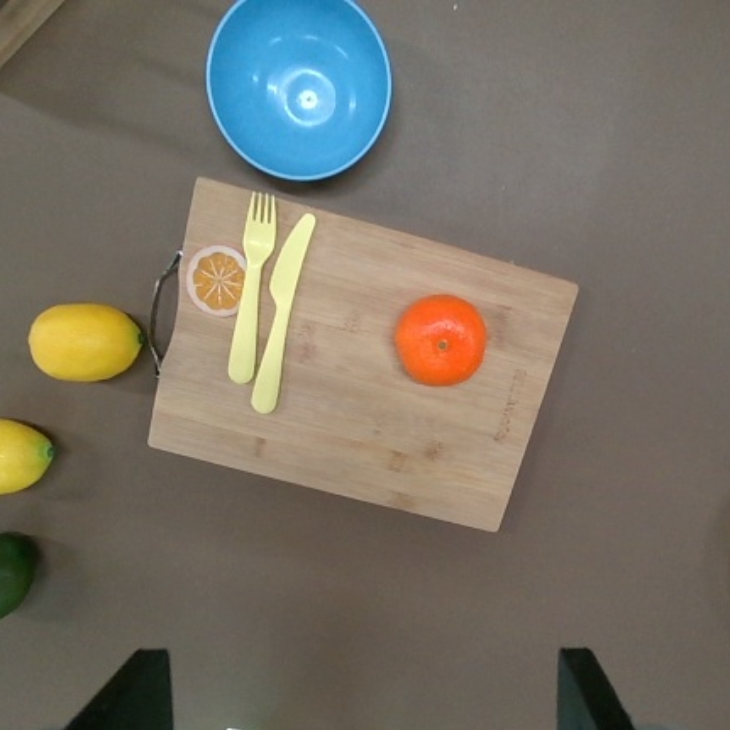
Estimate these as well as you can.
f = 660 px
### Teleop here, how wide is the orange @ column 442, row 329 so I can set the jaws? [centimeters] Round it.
The orange @ column 442, row 329: about 7 centimeters.

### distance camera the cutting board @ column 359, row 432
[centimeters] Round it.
Approximately 59 centimeters.

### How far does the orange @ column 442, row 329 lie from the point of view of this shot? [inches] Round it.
Around 20 inches.

